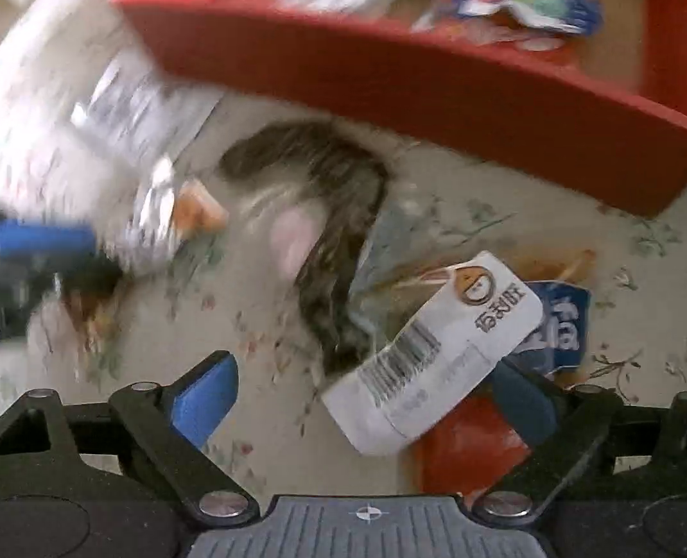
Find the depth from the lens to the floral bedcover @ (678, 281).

I'd say 17 cm.

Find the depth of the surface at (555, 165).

I'd say 18 cm.

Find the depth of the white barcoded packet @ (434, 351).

I'd say 16 cm.

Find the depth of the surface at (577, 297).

I'd say 17 cm.

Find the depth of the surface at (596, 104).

I'd say 14 cm.

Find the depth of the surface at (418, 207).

I'd say 21 cm.

